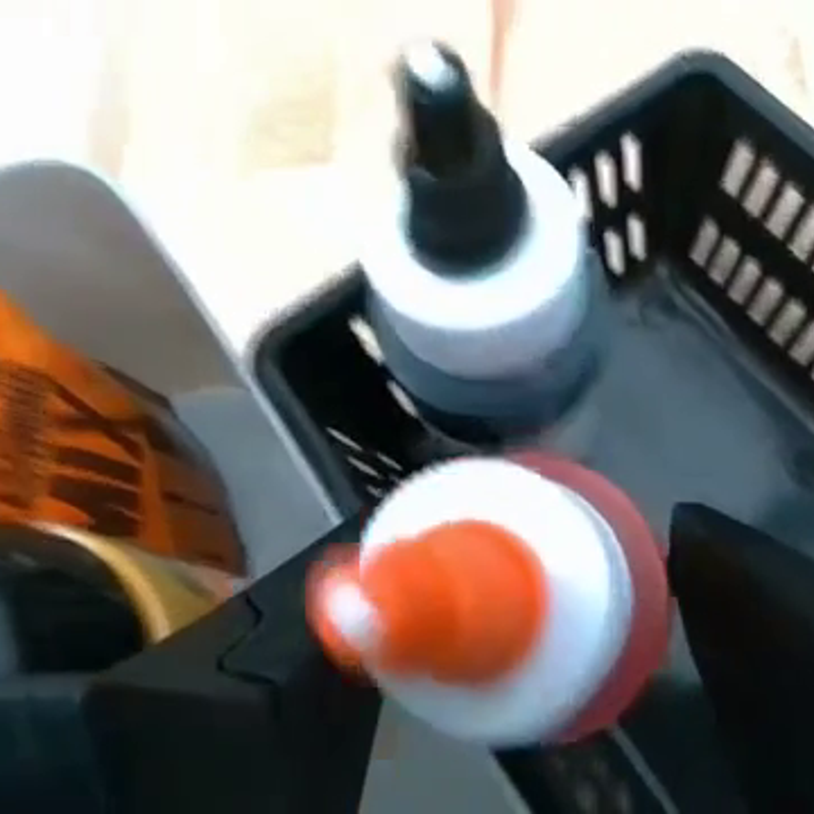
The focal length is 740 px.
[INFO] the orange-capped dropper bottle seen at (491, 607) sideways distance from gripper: 8 millimeters left.
